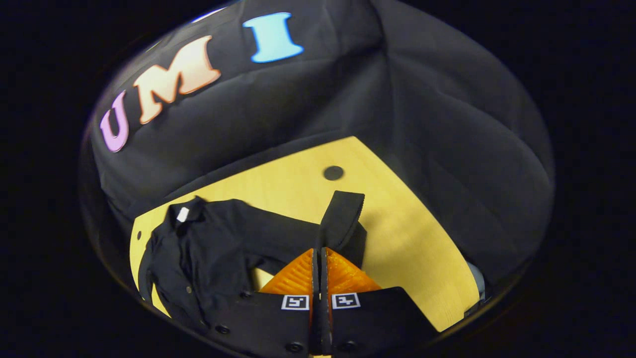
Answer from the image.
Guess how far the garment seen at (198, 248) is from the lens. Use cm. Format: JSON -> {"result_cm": 29.4}
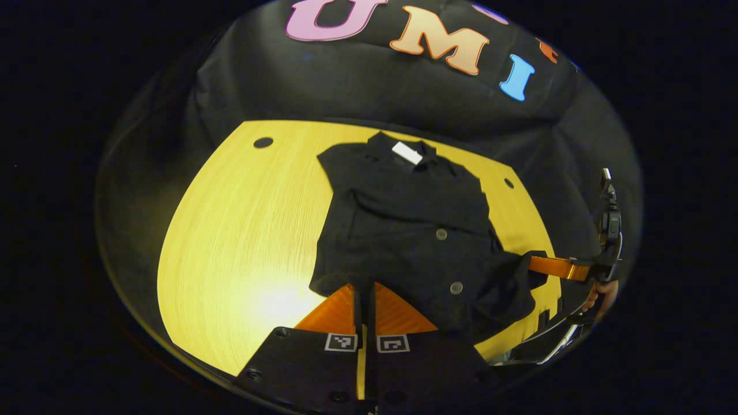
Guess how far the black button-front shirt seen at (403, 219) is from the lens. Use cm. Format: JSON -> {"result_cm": 31.0}
